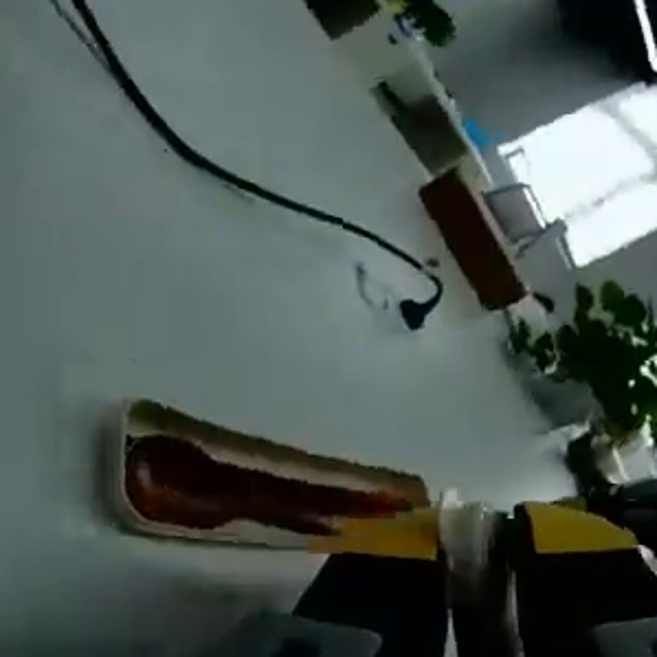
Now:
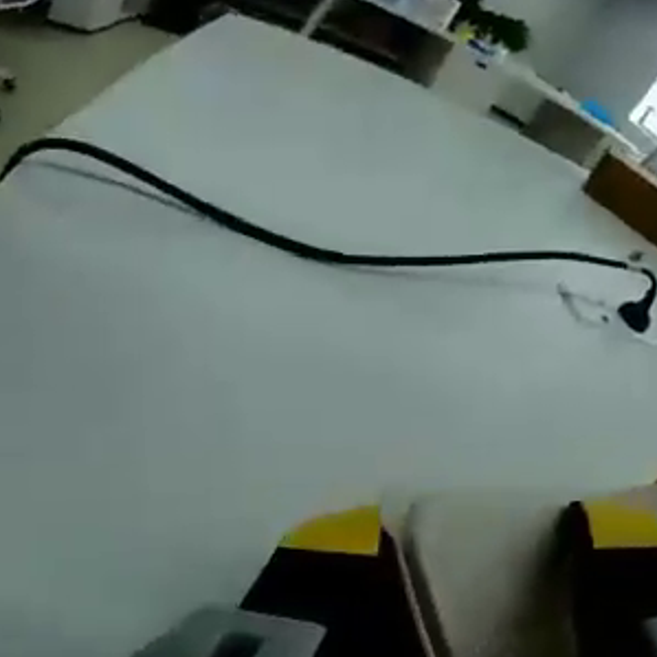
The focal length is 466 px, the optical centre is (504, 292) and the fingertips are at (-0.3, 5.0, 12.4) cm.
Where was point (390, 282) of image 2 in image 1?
[231, 202]
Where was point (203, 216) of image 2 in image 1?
[113, 76]
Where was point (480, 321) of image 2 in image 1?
[282, 268]
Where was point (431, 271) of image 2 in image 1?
[266, 206]
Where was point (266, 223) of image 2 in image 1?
[157, 106]
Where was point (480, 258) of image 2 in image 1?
[307, 210]
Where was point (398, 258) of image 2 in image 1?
[246, 182]
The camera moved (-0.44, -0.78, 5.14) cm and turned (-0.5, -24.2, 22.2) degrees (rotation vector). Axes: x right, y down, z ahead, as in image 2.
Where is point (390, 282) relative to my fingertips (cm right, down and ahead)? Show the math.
Match in image 1: (231, 202)
Lens distortion: too large to triangulate
Depth ~ 28.6 cm
Right of the camera ~ -7.2 cm
Down from the camera ~ -0.7 cm
From the fingertips = (right, down, depth) - fingertips = (-7.2, -0.7, 28.6) - (-0.3, 5.0, 12.4) = (-6.9, -5.7, 16.2) cm
Would the fingertips close on that exact spot? no
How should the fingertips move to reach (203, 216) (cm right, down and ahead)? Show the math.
Match in image 1: (113, 76)
Lens distortion: too large to triangulate
Depth ~ 22.5 cm
Right of the camera ~ -17.3 cm
Down from the camera ~ -4.4 cm
From the fingertips = (right, down, depth) - fingertips = (-17.3, -4.4, 22.5) - (-0.3, 5.0, 12.4) = (-17.0, -9.4, 10.1) cm
Would the fingertips close on that exact spot? no
